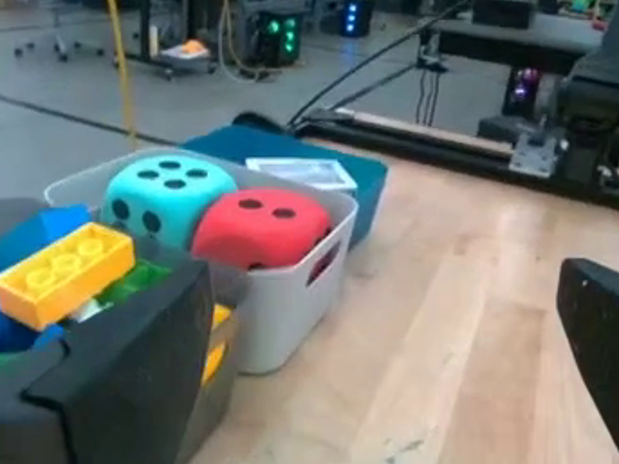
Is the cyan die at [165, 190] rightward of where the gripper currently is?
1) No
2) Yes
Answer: 1
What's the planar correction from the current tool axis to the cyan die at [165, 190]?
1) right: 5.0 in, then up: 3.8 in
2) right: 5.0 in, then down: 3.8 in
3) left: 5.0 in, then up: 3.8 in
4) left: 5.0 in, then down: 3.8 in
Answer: 4
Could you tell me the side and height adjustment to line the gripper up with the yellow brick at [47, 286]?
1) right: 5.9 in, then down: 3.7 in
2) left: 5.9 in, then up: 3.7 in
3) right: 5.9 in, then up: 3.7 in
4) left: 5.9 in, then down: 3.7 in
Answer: 4
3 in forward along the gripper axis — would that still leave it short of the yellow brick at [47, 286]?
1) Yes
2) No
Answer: 1
